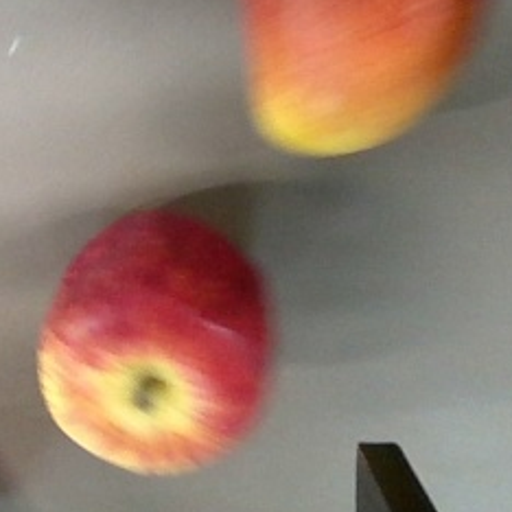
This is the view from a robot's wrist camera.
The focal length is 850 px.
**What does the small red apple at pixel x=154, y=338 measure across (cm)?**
~6.2 centimetres.

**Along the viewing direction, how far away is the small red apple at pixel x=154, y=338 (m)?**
~0.222 metres.

